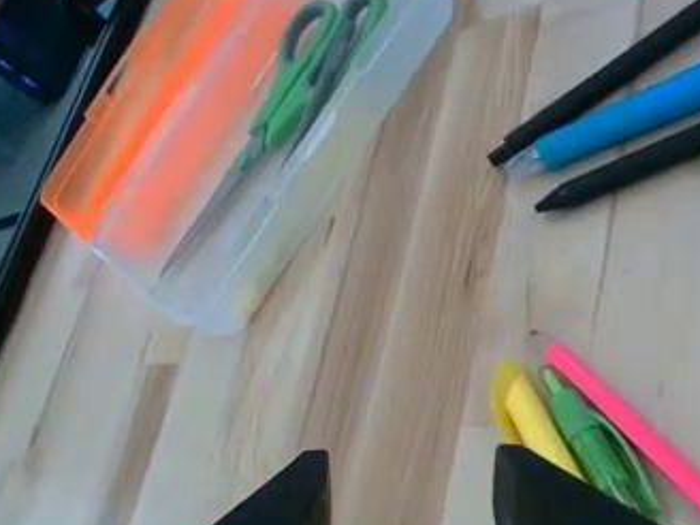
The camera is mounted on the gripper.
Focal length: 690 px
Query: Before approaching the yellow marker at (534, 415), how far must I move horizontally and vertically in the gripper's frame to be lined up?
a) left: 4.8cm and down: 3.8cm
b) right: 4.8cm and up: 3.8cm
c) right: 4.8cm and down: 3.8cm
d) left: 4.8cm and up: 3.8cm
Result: c) right: 4.8cm and down: 3.8cm
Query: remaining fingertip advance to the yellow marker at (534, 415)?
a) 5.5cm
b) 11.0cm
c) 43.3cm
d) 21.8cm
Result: b) 11.0cm
